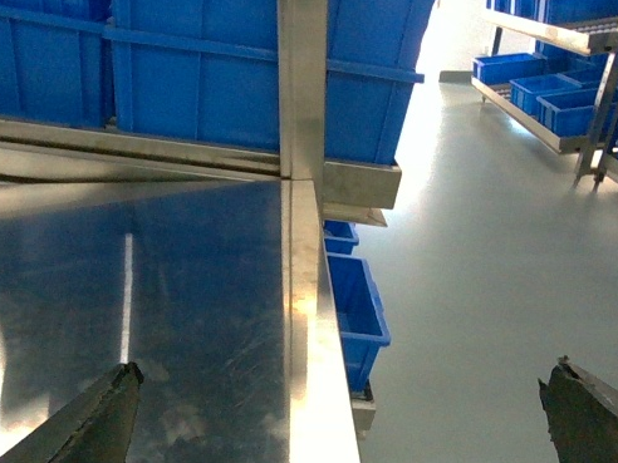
Between the surface at [241, 444] and the surface at [15, 136], the nearer to the camera turns out to be the surface at [241, 444].
Looking through the camera, the surface at [42, 134] is about 76 cm away.
The surface at [584, 379] is at a depth of 9 cm.
The depth of the surface at [245, 163] is 79 cm.
